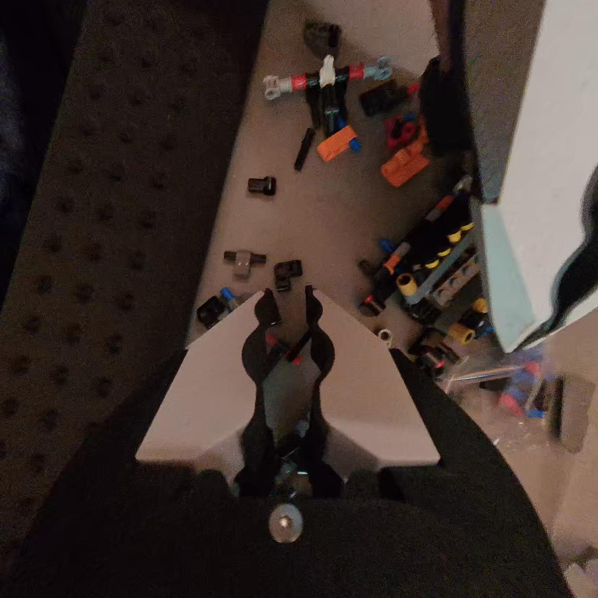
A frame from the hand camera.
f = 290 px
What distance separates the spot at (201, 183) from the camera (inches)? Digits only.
6.4
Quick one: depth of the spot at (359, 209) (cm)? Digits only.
17.7
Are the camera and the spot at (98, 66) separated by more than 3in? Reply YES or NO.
YES.
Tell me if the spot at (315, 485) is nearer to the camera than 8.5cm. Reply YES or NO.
NO.
